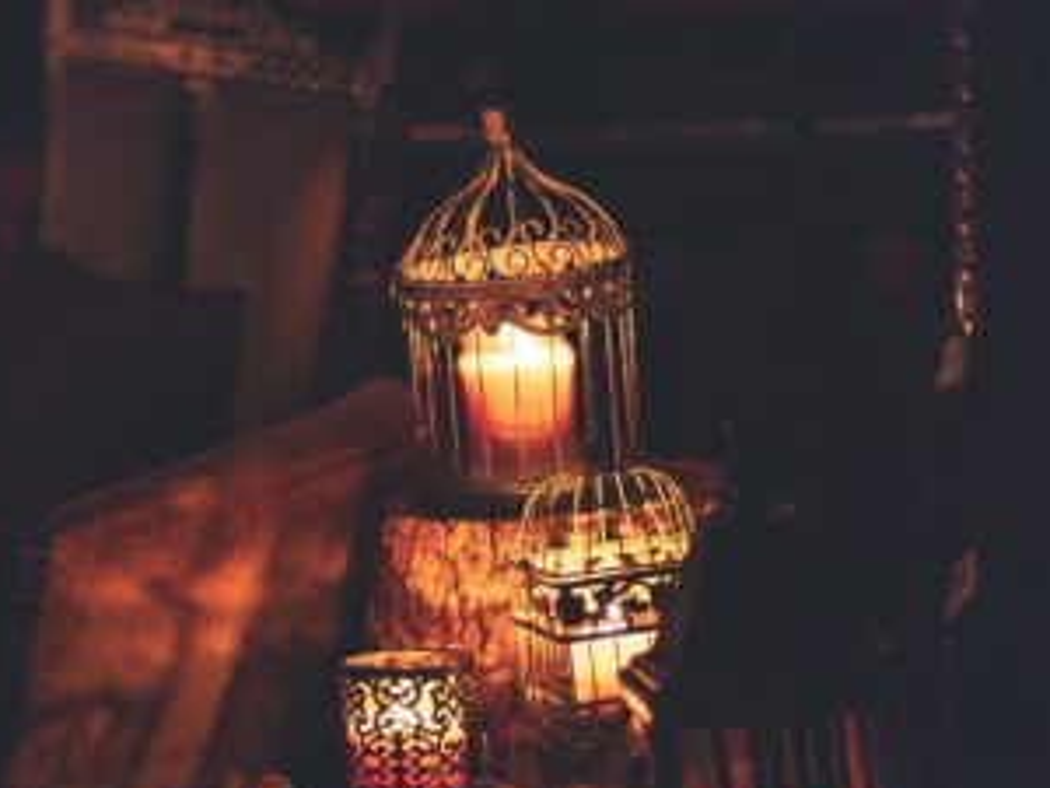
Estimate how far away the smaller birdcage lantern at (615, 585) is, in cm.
268.6
